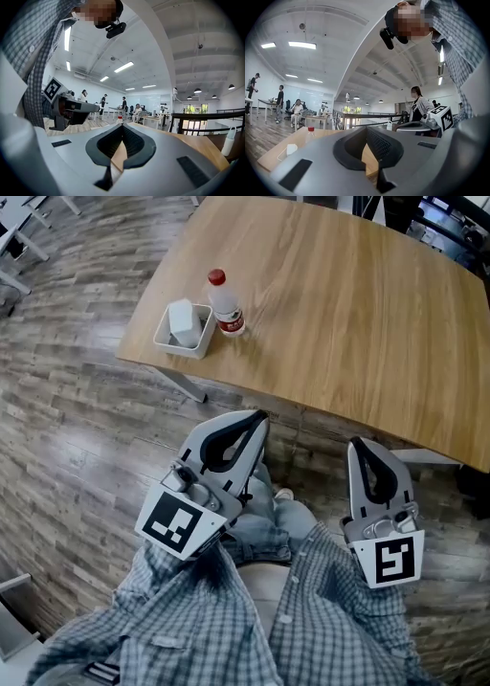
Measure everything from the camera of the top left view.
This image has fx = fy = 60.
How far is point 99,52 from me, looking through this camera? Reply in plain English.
Depth: 2.41 metres.

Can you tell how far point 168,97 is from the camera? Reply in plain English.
I'd estimate 4.39 metres.

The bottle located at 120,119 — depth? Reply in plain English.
Roughly 0.44 metres.

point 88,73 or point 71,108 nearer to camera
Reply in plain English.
That's point 71,108.

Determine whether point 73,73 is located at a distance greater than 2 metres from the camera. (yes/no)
Yes.

